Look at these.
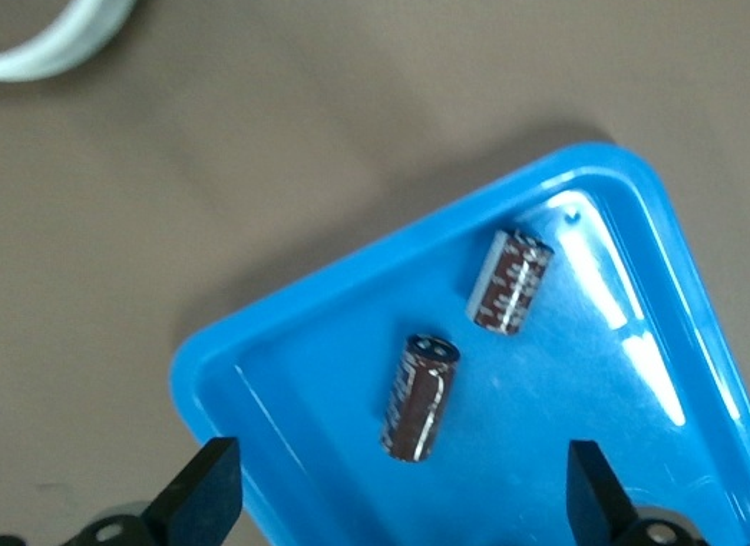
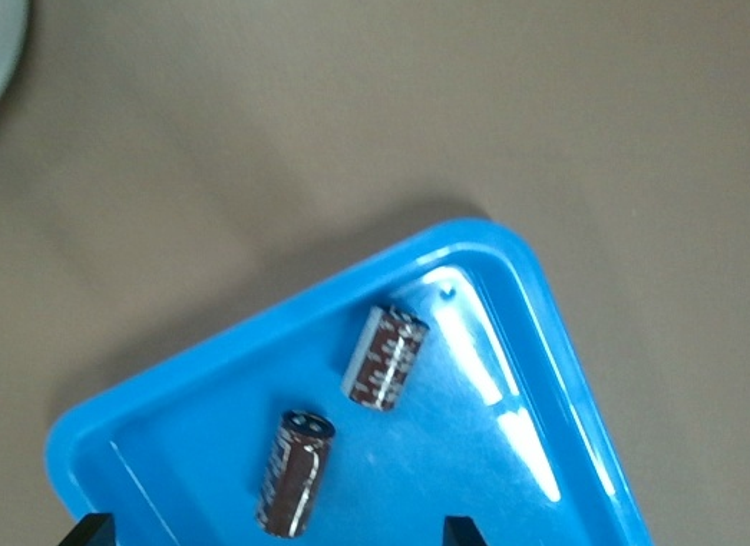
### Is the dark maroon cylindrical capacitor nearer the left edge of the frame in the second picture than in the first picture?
yes

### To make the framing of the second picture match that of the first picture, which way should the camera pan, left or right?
left

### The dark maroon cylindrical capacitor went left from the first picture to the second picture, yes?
yes

